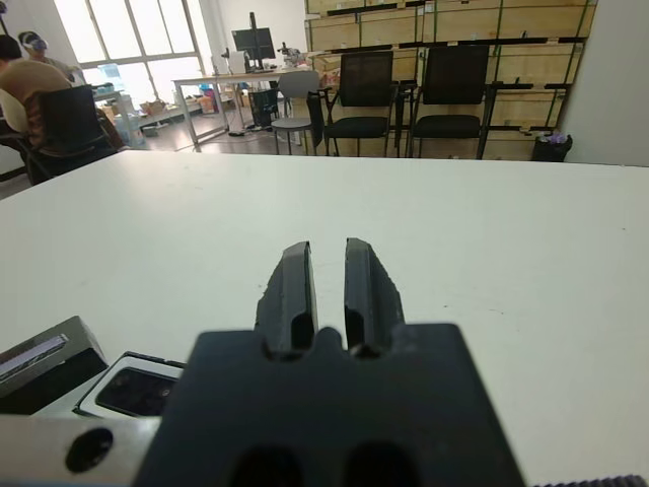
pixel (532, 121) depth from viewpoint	231.3 cm
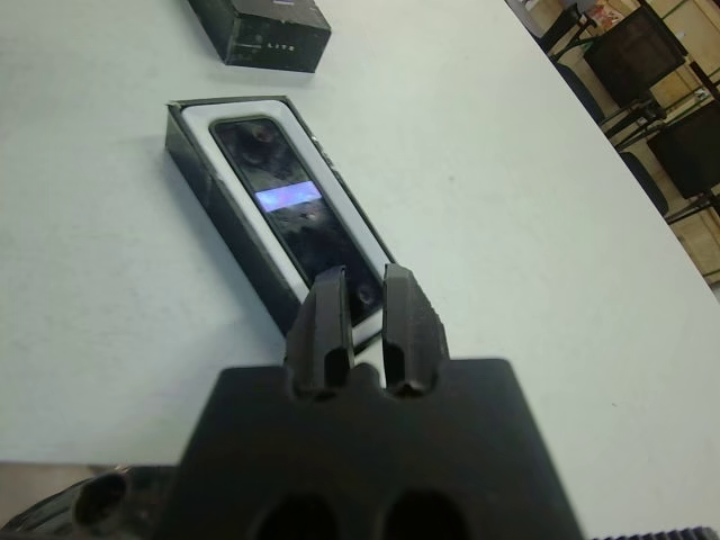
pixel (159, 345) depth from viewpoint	10.0 cm
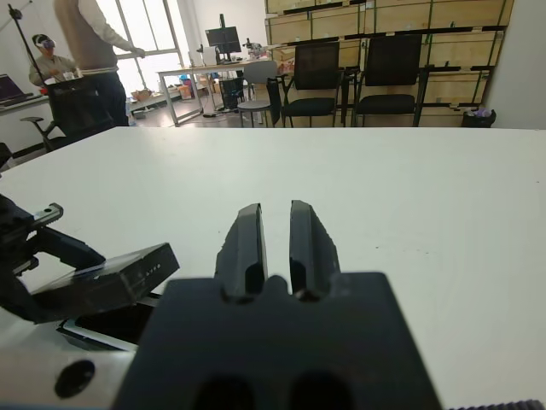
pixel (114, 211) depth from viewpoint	38.0 cm
